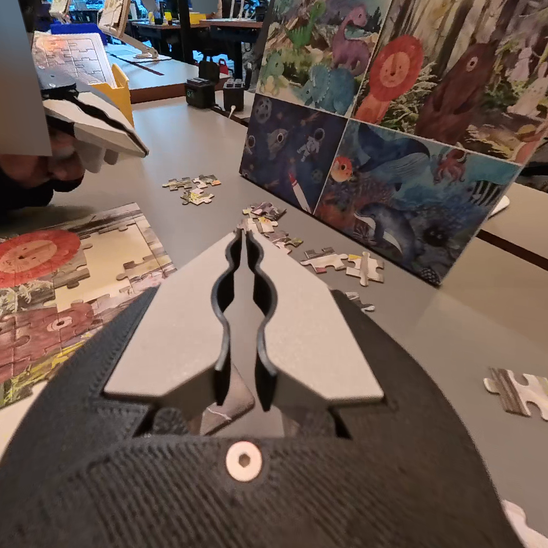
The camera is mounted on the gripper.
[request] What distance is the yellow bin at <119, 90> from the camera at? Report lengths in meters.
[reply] ~0.448m
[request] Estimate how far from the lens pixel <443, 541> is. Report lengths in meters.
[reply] ~0.047m
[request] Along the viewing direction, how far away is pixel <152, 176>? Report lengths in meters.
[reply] ~0.421m
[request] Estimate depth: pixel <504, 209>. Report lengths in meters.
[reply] ~0.395m
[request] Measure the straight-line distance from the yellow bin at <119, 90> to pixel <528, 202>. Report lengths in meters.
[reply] ~0.621m
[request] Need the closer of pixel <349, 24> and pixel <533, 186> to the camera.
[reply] pixel <349, 24>
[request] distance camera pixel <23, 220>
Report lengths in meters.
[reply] ~0.323m
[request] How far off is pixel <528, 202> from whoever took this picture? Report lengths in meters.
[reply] ~0.409m
